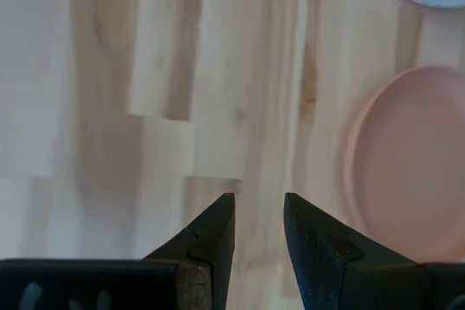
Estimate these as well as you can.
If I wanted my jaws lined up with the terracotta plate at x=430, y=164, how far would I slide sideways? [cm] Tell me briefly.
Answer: Maybe 18.1cm right.
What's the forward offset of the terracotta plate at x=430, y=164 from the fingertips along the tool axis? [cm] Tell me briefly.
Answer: Around 16.1cm forward.
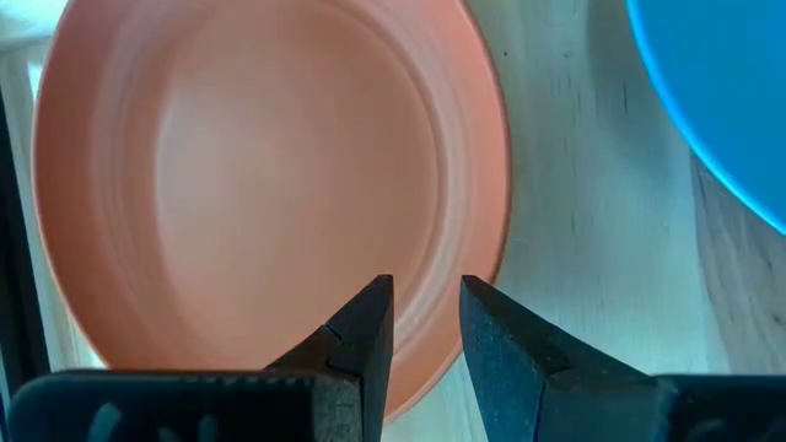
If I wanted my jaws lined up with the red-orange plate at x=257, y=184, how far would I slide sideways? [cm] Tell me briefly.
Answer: Maybe 7.0cm left.
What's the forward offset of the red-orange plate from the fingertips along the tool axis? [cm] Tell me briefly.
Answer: Around 6.9cm forward.
